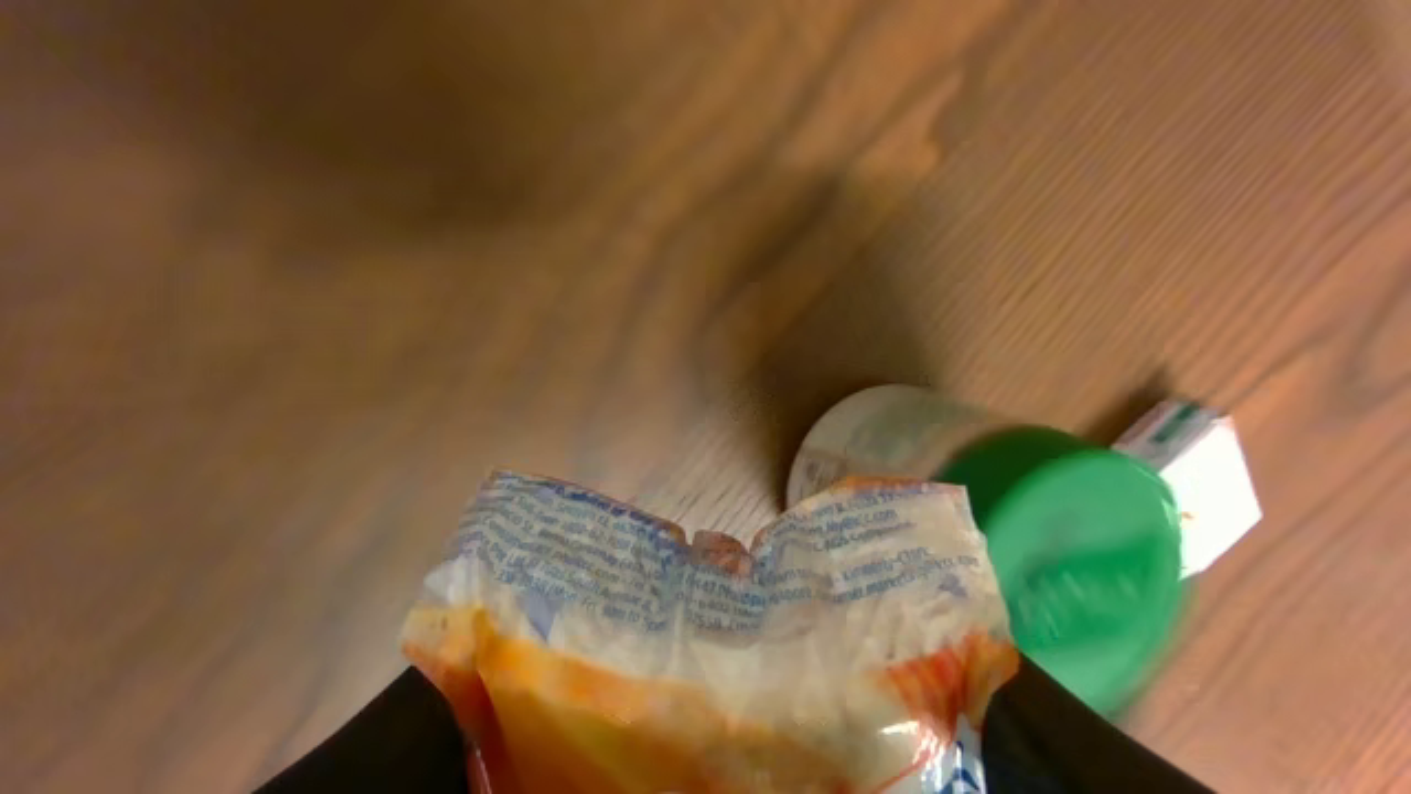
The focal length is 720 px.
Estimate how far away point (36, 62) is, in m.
0.153
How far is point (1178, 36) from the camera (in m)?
0.246
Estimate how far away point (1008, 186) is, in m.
0.235
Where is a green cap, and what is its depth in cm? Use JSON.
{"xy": [1070, 499], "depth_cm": 15.4}
